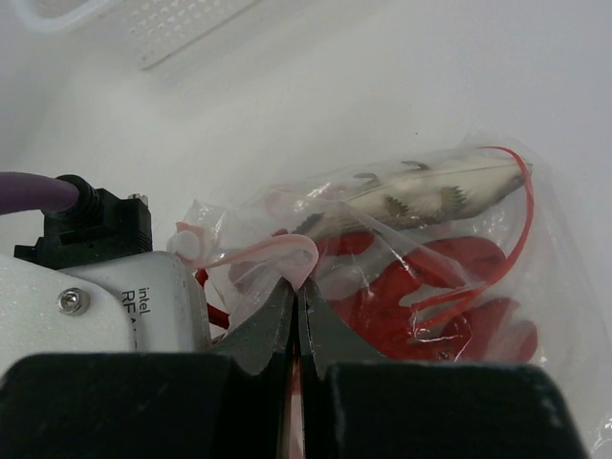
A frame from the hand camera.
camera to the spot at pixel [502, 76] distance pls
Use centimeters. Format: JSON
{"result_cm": 30.2}

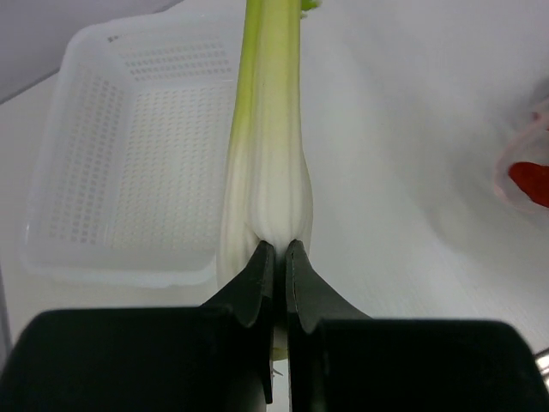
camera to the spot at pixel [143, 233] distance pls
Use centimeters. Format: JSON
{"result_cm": 47.4}

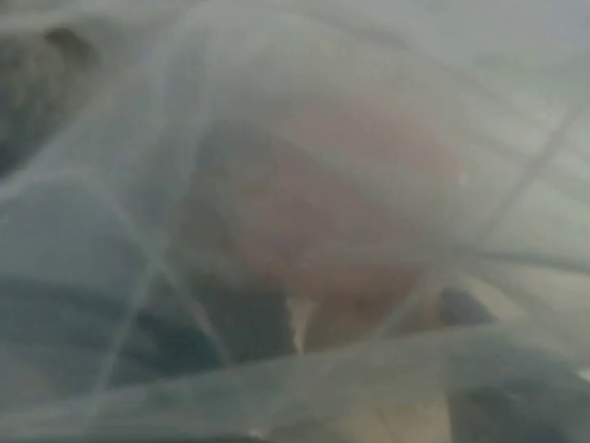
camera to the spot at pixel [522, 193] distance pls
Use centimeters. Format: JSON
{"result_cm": 17.0}

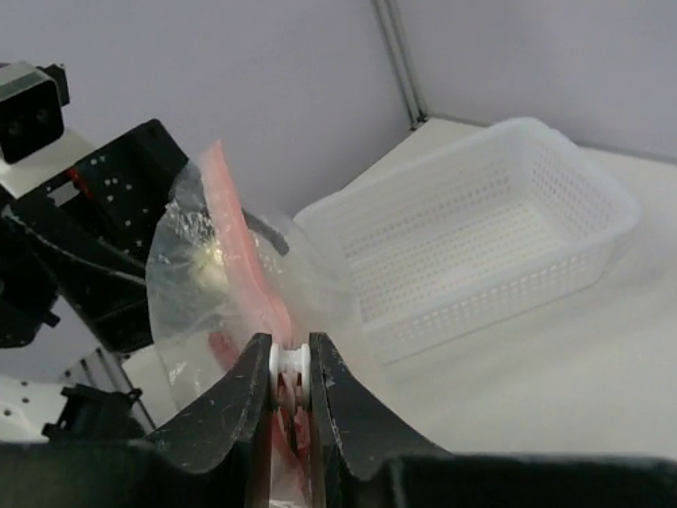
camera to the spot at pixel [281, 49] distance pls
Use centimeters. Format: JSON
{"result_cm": 86.5}

